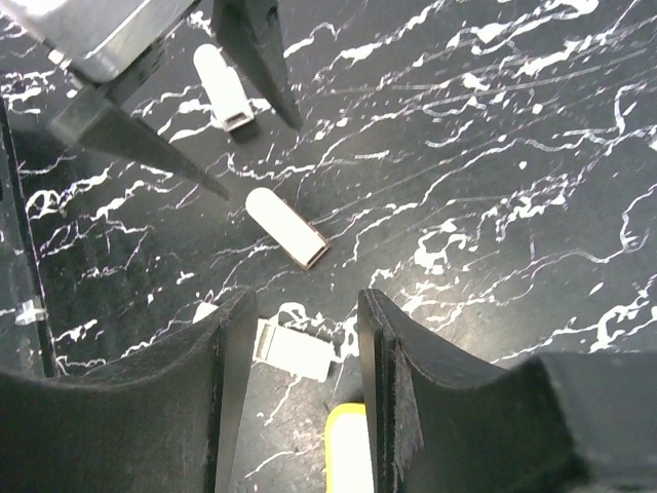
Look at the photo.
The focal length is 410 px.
[request] Compute the depth of the point at column 558, row 250 in camera coordinates. I need it in millimetres.
[reply] Roughly 287 millimeters from the viewpoint.
[request] I'm wondering how far the point at column 558, row 250 is from the point at column 315, row 15. I need it in millimetres.
[reply] Approximately 291 millimeters.
[request] Distance of the point at column 315, row 15 from the lens in millimetres?
[reply] Maybe 370 millimeters.
[request] The point at column 362, row 412 or the point at column 152, row 325, farther from camera?
[reply] The point at column 152, row 325 is farther.
[request] distance from camera to the point at column 9, row 392 in millimetres?
[reply] Maybe 38 millimeters.
[request] Estimate depth: the point at column 175, row 316. I need it in millimetres.
[reply] About 328 millimeters from the camera.
